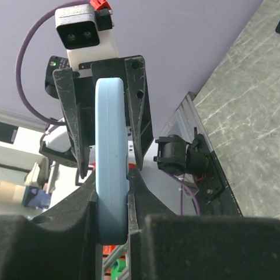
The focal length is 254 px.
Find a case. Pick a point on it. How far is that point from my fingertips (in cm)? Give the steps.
Where the fingertips would meet: at (118, 170), depth ~ 14.9 cm
Case: at (111, 146), depth ~ 10.6 cm
Ahead = object depth - fingertip depth = 10.6 - 14.9 = -4.3 cm
Right of the fingertips ~ -0.1 cm
Down from the fingertips ~ -1.5 cm
Straight-line distance = sqrt(ahead**2 + right**2 + down**2) = sqrt((-4.3)**2 + (-0.1)**2 + (-1.5)**2) = 4.6 cm
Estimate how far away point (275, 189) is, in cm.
46.8
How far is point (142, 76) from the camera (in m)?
0.276
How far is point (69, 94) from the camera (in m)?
0.276
